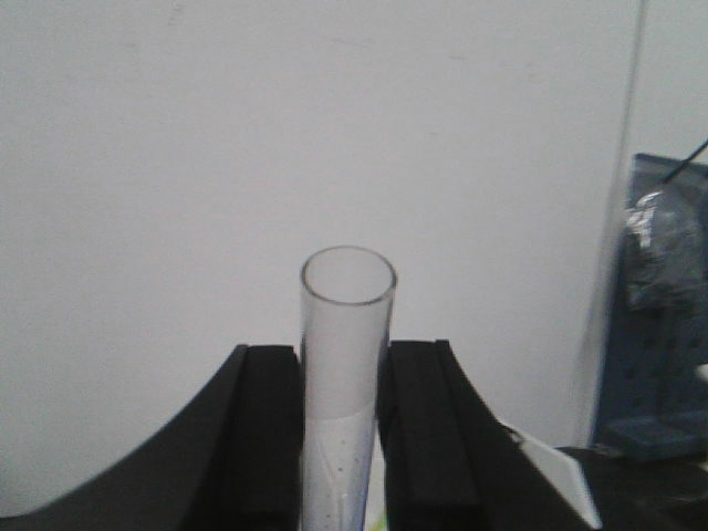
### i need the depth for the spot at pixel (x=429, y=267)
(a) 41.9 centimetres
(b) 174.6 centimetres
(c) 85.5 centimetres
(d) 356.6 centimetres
c

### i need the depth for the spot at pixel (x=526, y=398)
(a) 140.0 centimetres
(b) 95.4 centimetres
b

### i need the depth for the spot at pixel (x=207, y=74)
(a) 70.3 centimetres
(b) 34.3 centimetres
a

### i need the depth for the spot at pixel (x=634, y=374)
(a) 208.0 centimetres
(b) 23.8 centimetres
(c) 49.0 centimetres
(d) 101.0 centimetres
d

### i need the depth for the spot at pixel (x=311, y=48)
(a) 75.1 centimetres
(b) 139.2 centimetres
a

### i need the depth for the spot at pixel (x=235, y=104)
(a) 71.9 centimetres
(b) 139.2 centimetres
a

